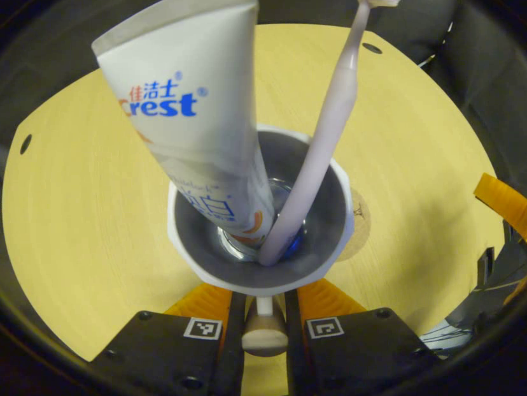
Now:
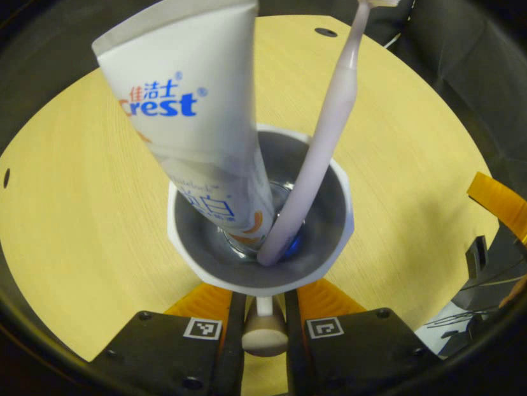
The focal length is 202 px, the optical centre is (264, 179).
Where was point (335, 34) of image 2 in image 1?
[379, 51]
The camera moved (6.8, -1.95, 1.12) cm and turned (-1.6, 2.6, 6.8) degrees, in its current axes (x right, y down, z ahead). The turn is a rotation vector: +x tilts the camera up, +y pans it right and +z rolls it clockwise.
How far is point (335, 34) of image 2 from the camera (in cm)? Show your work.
Same point in image 1: (379, 51)
Lens distortion: too large to triangulate
Depth ≈ 35.0 cm
